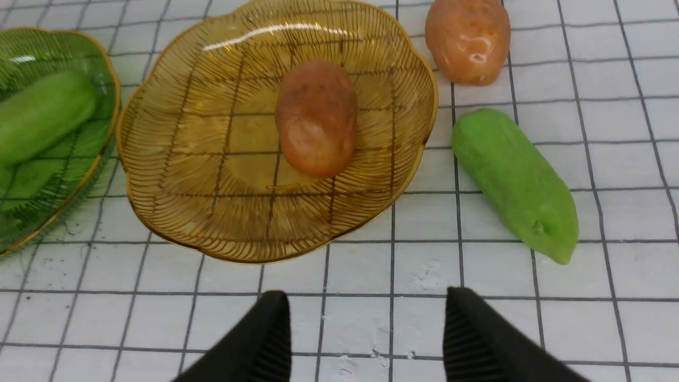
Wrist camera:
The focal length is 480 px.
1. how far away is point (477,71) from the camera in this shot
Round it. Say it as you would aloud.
Thirty-seven centimetres.
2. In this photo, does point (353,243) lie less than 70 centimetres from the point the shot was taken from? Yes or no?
Yes.
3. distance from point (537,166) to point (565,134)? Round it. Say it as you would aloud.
Eight centimetres.
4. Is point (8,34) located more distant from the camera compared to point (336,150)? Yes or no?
Yes.
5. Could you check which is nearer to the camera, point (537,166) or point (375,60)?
Point (537,166).
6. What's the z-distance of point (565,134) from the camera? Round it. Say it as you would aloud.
Thirty-seven centimetres.
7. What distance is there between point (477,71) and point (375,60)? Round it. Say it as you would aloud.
Nine centimetres.
